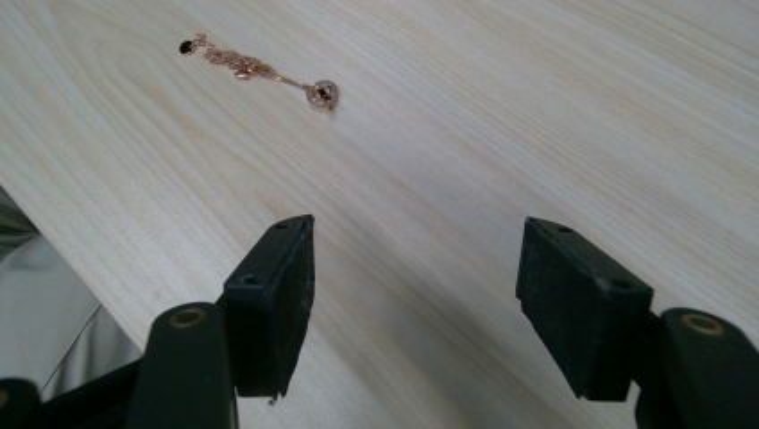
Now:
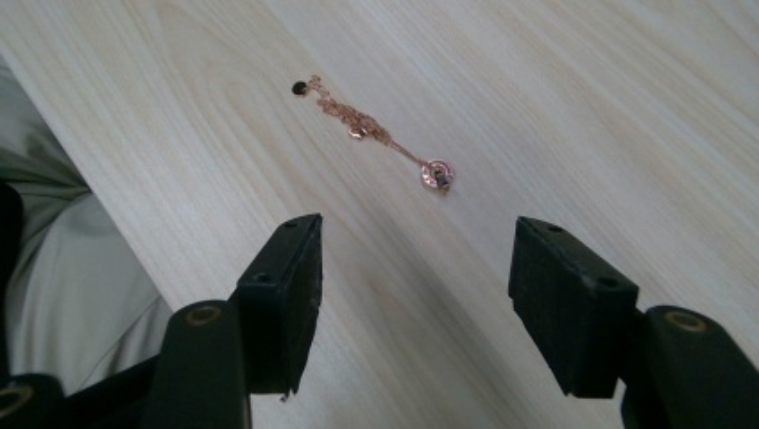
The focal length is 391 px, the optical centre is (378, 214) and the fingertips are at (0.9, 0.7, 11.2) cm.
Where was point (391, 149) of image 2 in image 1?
[276, 81]
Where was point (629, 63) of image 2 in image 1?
out of view
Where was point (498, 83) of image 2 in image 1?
[371, 5]
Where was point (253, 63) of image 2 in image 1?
[142, 35]
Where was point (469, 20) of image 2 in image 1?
out of view
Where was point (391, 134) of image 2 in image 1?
[275, 69]
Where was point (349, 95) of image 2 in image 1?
[233, 43]
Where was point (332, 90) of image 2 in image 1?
[216, 42]
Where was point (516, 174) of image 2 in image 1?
[399, 79]
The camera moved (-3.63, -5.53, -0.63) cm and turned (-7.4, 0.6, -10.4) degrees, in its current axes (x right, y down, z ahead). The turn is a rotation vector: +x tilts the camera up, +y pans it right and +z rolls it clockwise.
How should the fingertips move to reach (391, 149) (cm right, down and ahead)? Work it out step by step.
Match in image 1: (276, 81)
Lens distortion: small
With the camera's turn undone = (276, 81) rotated by (7.4, -0.6, 10.4) degrees = (298, 3)
Parallax in y = 3 - 149 = -146 px
Pixels from centre = 3 - 214 = -211 px
Depth = (focal length × move down - pixels from centre × move ahead) / parallax = (391 × (-5.53) - (-211) × (-0.63)) / (-146) = (-2162.23 - 132.93) / (-146) = -2295.16 / (-146) = 15.7 cm
Right of the camera = (x - centre x) × depth / focal length = (391 - 378) × 15.7 / 391 = 0.5 cm
Down from the camera = (y - centre y) × depth / focal length = (149 - 214) × 15.7 / 391 = -2.6 cm
Offset = (right, down, depth) - fingertips = (0.5, -2.6, 15.7) - (0.9, 0.7, 11.2) = (-0.4, -3.3, 4.5) cm
Would closing now pinch that exact spot? no
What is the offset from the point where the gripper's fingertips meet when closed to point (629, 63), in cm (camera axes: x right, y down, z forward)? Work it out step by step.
Match in image 1: out of view, so can't triangulate
Depth ≈ 16.1 cm
Right of the camera = (x - centre x) × depth / focal length = (629 - 378) × 16.1 / 391 = 10.3 cm
Down from the camera = (y - centre y) × depth / focal length = (63 - 214) × 16.1 / 391 = -6.2 cm
Offset = (right, down, depth) - fingertips = (10.3, -6.2, 16.1) - (0.9, 0.7, 11.2) = (9.4, -6.9, 4.9) cm
Would closing now pinch that exact spot? no
